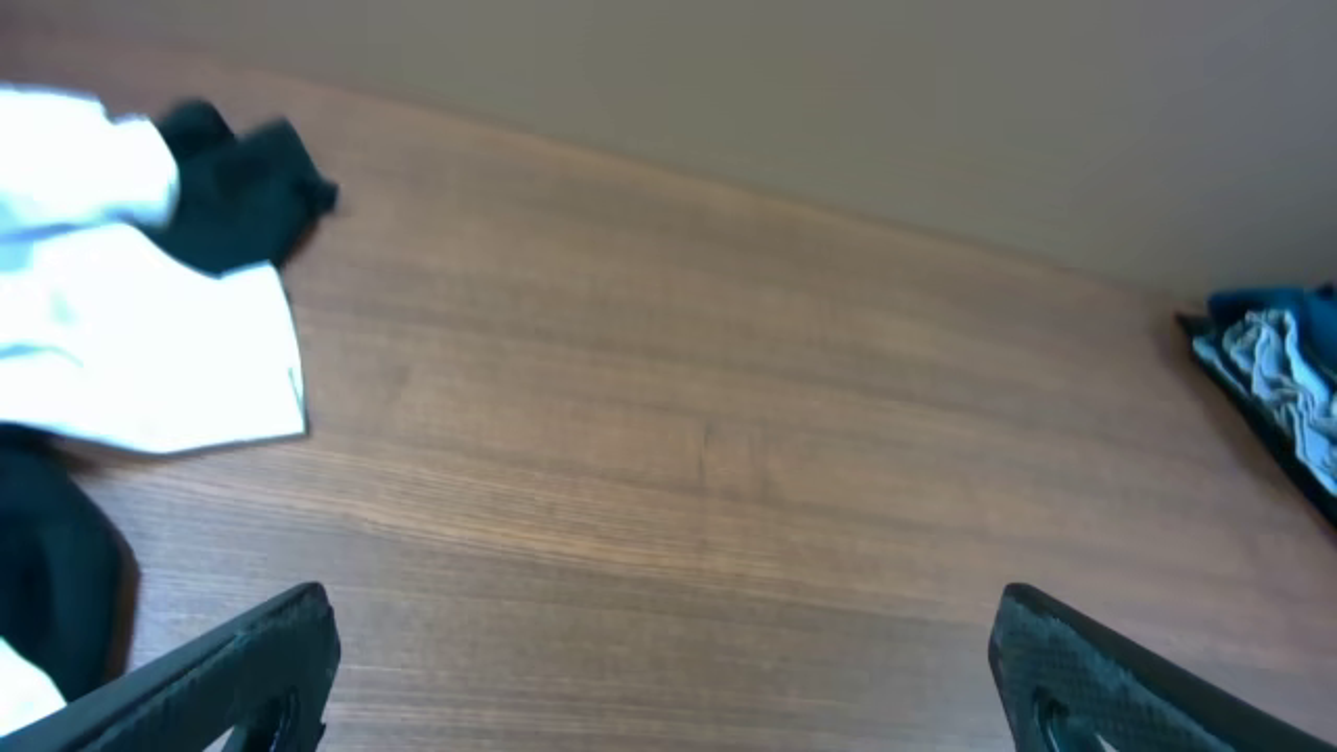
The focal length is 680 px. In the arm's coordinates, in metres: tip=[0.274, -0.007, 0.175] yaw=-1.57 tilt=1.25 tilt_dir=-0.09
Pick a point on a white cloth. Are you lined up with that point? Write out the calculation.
White cloth: at (151, 364)
Spot straight below the gripper: below the picture
Offset right in the picture ≈ -0.198 m
Offset up in the picture ≈ 0.177 m
Picture right, in the arm's axes = (cos(yaw), sin(yaw)) = (cos(-1.57), sin(-1.57)) = (0.001, -1.000)
Picture up, in the arm's axes = (-sin(yaw), cos(yaw)) = (1.000, 0.001)
Move = offset right * picture right + offset up * picture up = -0.198 * (0.001, -1.000) + 0.177 * (1.000, 0.001) = (0.177, 0.198) m
New position = tip + move = (0.274, -0.007) + (0.177, 0.198) = (0.451, 0.191) m
Length of the move = sqrt(0.177^2 + 0.198^2) = 0.266 m
Lined up (within 0.02 m)? 0.266 >= 0.02, so no
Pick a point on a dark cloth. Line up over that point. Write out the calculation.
Dark cloth: at (257, 195)
Spot straight below the gripper: below the picture
Offset right in the picture ≈ -0.208 m
Offset up in the picture ≈ 0.314 m
Picture right, in the arm's axes = (cos(yaw), sin(yaw)) = (cos(-1.57), sin(-1.57)) = (0.001, -1.000)
Picture up, in the arm's axes = (-sin(yaw), cos(yaw)) = (1.000, 0.001)
Move = offset right * picture right + offset up * picture up = -0.208 * (0.001, -1.000) + 0.314 * (1.000, 0.001) = (0.314, 0.208) m
New position = tip + move = (0.274, -0.007) + (0.314, 0.208) = (0.588, 0.201) m
Length of the move = sqrt(0.314^2 + 0.208^2) = 0.377 m
Lined up already (within 0.02 m)? 0.377 >= 0.02, so no
